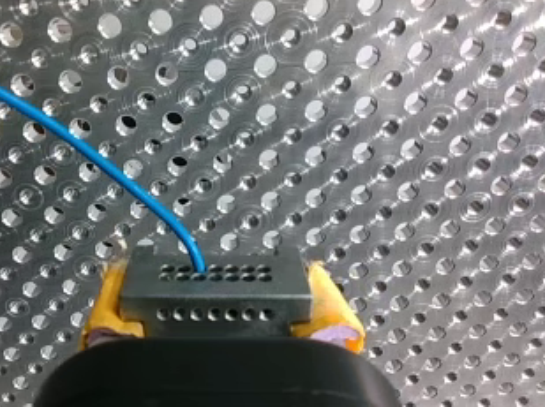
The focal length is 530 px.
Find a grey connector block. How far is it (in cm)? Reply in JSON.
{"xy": [242, 300], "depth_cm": 11.5}
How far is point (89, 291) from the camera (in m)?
0.265
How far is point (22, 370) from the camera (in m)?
0.289
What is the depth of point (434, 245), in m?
0.248
